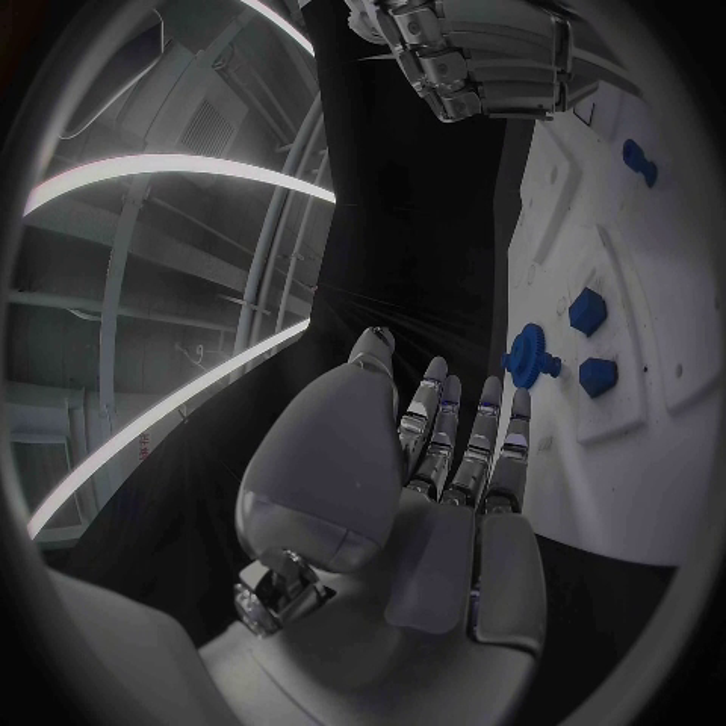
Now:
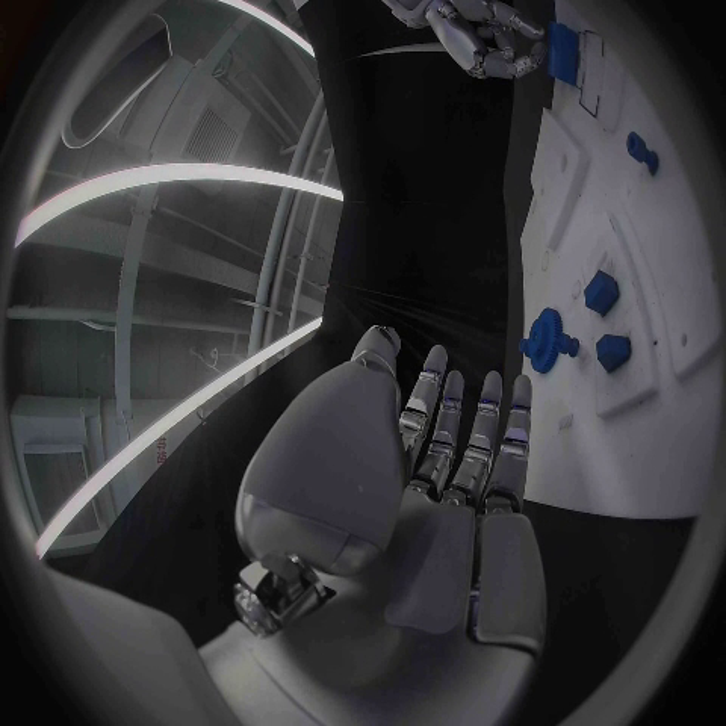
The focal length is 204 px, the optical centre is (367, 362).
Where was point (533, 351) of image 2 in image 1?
[514, 367]
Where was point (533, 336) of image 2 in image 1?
[514, 352]
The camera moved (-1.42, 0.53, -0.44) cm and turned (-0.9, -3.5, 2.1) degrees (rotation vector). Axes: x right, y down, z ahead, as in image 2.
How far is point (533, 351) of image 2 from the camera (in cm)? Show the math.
Match in image 1: (514, 367)
Lens distortion: too large to triangulate
Depth by eye ≈ 17.7 cm
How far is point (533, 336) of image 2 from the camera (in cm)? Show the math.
Match in image 1: (514, 352)
Lens distortion: too large to triangulate
Depth by eye ≈ 18.0 cm
